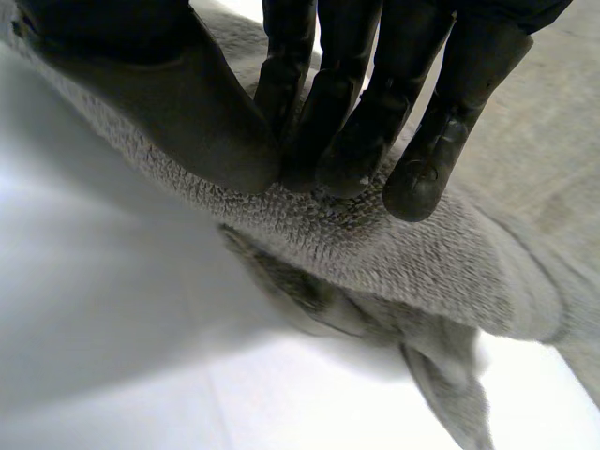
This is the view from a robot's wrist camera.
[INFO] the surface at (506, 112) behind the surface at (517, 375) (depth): 17cm
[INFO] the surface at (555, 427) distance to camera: 38cm
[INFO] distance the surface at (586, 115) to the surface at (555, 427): 40cm
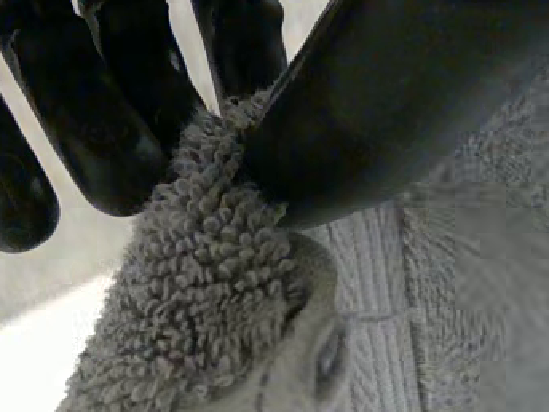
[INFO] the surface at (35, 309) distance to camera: 65cm
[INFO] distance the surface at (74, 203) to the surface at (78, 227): 3cm
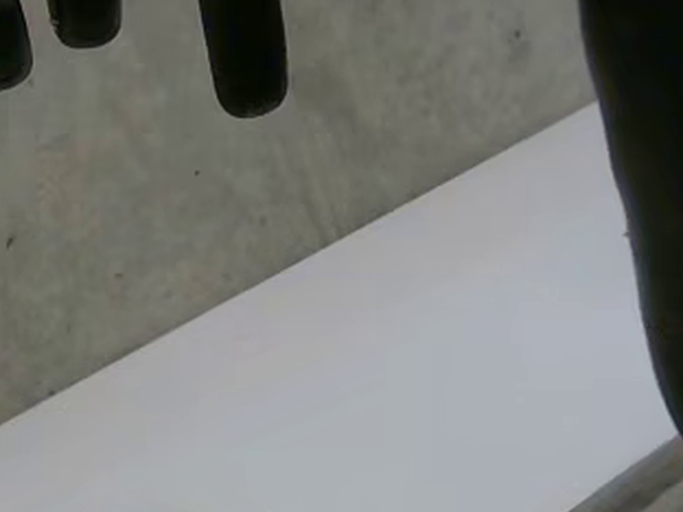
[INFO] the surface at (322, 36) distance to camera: 61cm
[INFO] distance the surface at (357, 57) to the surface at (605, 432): 37cm
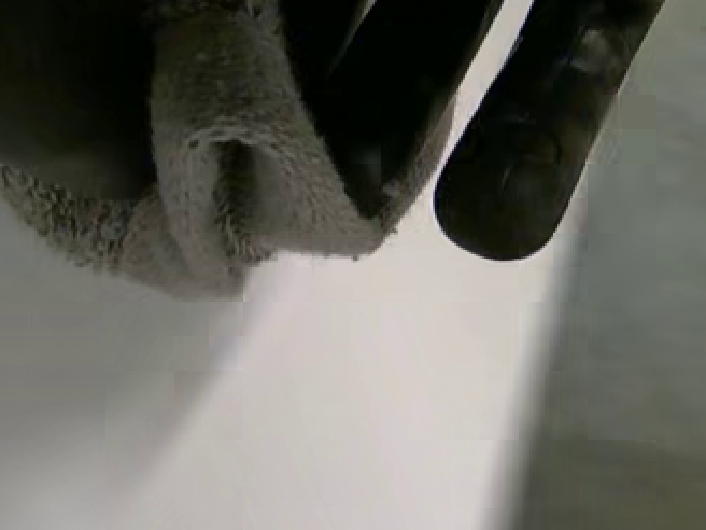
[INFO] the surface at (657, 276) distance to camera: 73cm
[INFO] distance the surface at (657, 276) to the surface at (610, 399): 15cm
